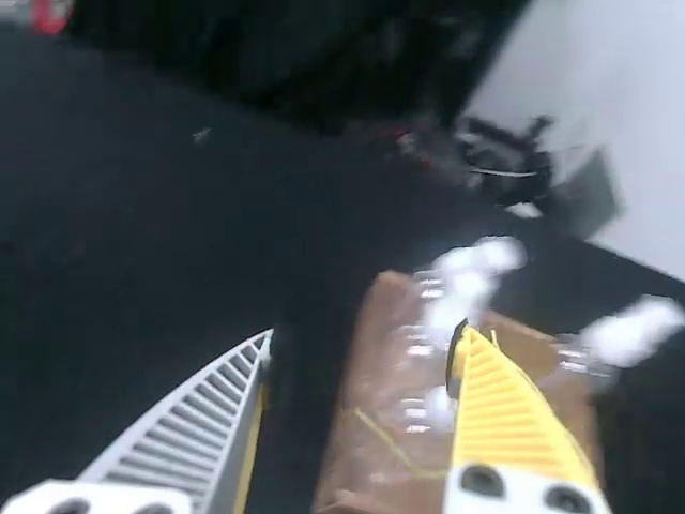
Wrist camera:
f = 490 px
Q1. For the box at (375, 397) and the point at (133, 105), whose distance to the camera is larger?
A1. the point at (133, 105)

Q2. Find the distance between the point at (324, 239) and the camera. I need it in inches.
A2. 15 inches

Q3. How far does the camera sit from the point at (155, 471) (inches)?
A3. 3 inches

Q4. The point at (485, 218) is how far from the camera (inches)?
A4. 18 inches

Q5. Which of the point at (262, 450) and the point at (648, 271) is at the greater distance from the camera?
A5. the point at (648, 271)

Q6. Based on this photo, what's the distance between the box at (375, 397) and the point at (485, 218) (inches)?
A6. 9 inches

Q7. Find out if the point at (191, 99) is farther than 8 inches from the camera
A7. yes

